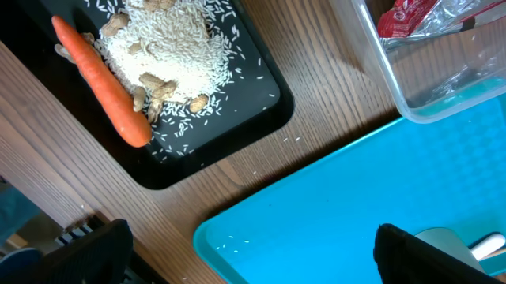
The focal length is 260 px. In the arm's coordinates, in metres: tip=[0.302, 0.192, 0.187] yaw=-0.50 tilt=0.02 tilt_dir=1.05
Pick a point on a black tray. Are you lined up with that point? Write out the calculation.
Black tray: pixel (255, 113)
Going straight down, the gripper lands at: (253, 96)
Gap right in the image: about 0.002 m
Gap up in the image: about -0.019 m
Image right, in the arm's axes = (cos(yaw), sin(yaw)) = (cos(-0.50), sin(-0.50)) = (0.878, -0.479)
Image up, in the arm's axes = (-sin(yaw), cos(yaw)) = (0.479, 0.878)
Move = gap right * image right + gap up * image up = 0.002 * (0.878, -0.479) + (-0.019) * (0.479, 0.878) = (-0.007, -0.018) m
New position = tip + move = (0.302, 0.192) + (-0.007, -0.018) = (0.295, 0.174) m
Distance to move = sqrt((-0.007)^2 + (-0.018)^2) = 0.019 m
Lined up (within 0.02 m)? 0.019 < 0.02, so yes
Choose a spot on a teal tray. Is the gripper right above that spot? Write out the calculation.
Teal tray: pixel (415, 177)
Going straight down, the gripper lands at: (253, 96)
Gap right in the image: about 0.199 m
Gap up in the image: about -0.099 m
Image right, in the arm's axes = (cos(yaw), sin(yaw)) = (cos(-0.50), sin(-0.50)) = (0.878, -0.479)
Image up, in the arm's axes = (-sin(yaw), cos(yaw)) = (0.479, 0.878)
Move = gap right * image right + gap up * image up = 0.199 * (0.878, -0.479) + (-0.099) * (0.479, 0.878) = (0.127, -0.182) m
New position = tip + move = (0.302, 0.192) + (0.127, -0.182) = (0.429, 0.010) m
Distance to move = sqrt(0.127^2 + (-0.182)^2) = 0.222 m
Lined up (within 0.02 m)? 0.222 >= 0.02, so no
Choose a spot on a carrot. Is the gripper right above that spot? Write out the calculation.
Carrot: pixel (130, 123)
Going straight down, the gripper lands at: (253, 96)
Gap right in the image: about -0.122 m
Gap up in the image: about -0.022 m
Image right, in the arm's axes = (cos(yaw), sin(yaw)) = (cos(-0.50), sin(-0.50)) = (0.878, -0.479)
Image up, in the arm's axes = (-sin(yaw), cos(yaw)) = (0.479, 0.878)
Move = gap right * image right + gap up * image up = -0.122 * (0.878, -0.479) + (-0.022) * (0.479, 0.878) = (-0.118, 0.039) m
New position = tip + move = (0.302, 0.192) + (-0.118, 0.039) = (0.184, 0.231) m
Distance to move = sqrt((-0.118)^2 + 0.039^2) = 0.124 m
Lined up (within 0.02 m)? 0.124 >= 0.02, so no
